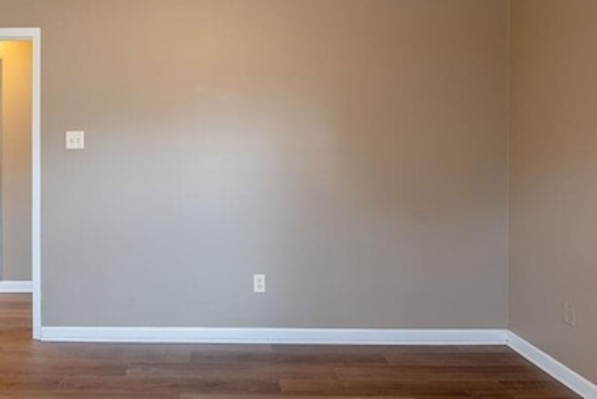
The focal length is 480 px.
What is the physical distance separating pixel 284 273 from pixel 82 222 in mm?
1327

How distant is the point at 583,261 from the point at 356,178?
1.20 meters

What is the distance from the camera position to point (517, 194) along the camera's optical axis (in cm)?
326

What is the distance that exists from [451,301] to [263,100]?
5.69 ft

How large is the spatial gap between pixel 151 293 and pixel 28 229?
168 centimetres

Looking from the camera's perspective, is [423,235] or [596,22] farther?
[423,235]

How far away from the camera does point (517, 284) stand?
10.9 feet

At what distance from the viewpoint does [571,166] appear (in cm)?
281

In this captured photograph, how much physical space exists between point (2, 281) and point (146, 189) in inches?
78.2

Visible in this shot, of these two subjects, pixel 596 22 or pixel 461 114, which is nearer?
pixel 596 22

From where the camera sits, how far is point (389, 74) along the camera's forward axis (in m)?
3.14

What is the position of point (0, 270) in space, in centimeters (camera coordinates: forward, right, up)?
(389, -258, -63)

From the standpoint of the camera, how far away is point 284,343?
10.5 ft

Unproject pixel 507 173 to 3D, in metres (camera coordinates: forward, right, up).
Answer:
(3.32, 1.27, 0.18)

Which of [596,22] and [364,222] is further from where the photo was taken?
[364,222]

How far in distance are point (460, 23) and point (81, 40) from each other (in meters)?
2.39

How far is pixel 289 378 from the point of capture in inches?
109

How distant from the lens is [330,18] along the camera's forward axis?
304 cm

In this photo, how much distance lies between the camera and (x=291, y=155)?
309cm

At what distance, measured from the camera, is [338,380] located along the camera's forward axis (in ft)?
9.13

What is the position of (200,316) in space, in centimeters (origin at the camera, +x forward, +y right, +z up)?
(313, -64, -74)
